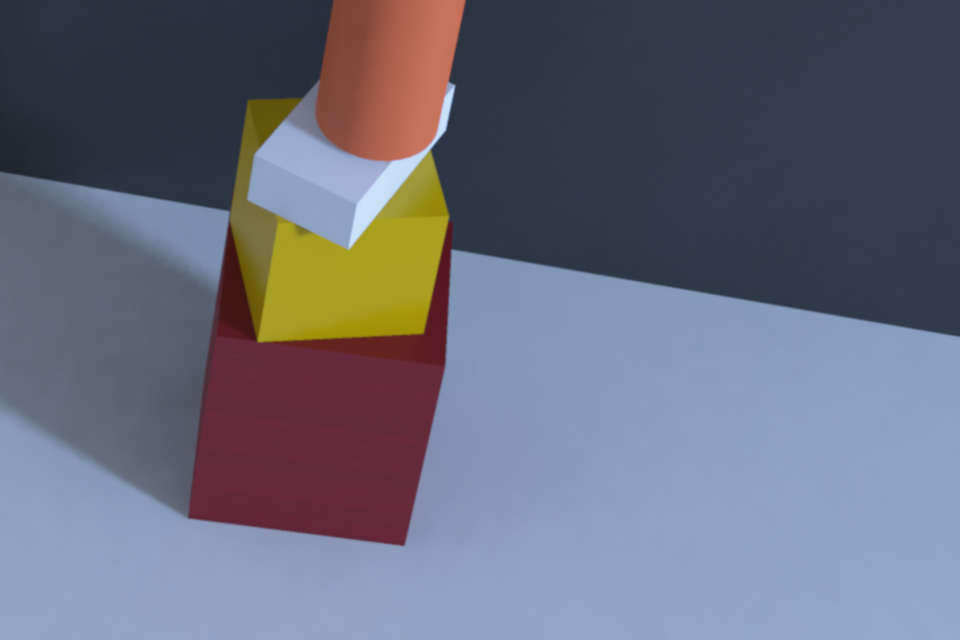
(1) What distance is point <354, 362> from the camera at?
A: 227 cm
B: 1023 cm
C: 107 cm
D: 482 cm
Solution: C
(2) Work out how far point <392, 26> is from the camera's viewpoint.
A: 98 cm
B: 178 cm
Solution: A
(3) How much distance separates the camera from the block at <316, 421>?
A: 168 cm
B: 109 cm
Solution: B
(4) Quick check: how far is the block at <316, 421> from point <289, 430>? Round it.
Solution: 1 cm
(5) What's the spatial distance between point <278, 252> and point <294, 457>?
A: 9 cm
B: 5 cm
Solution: A
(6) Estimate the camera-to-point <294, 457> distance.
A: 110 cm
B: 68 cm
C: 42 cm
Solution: A
